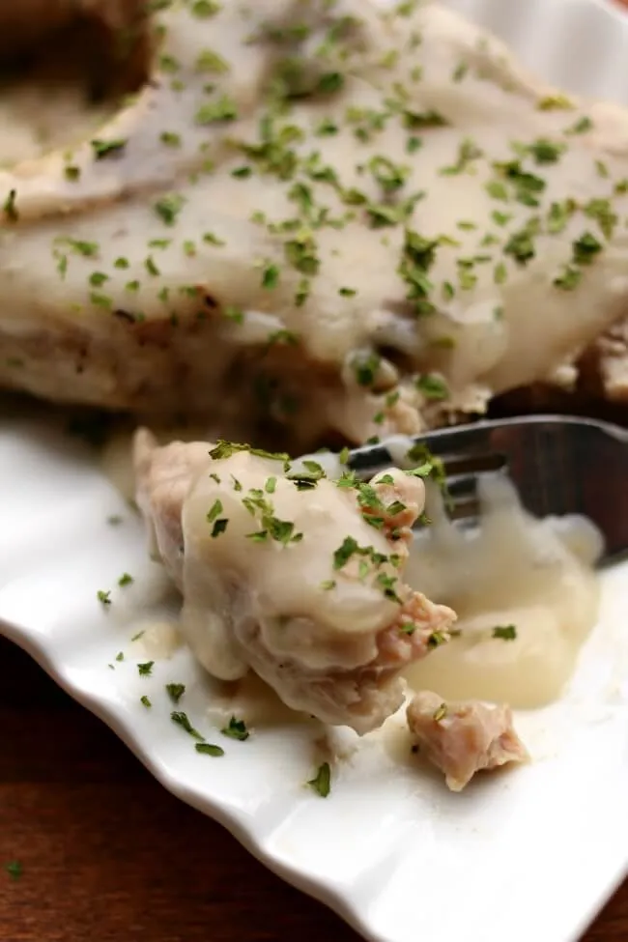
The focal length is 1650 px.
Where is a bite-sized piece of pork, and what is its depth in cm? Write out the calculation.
Pixel: (292, 574)
Edge pixels: (135, 443), (402, 667)
Size in the image = √((402 − 135)² + (667 − 443)²) = 349 px
Physical size ≈ 3.6 cm
Distance from the camera = focal length × physical size / size in the image = 1650 × 3.6 / 349 = 17.0 cm
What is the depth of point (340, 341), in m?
0.20
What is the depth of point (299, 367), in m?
0.20
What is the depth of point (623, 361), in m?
0.21
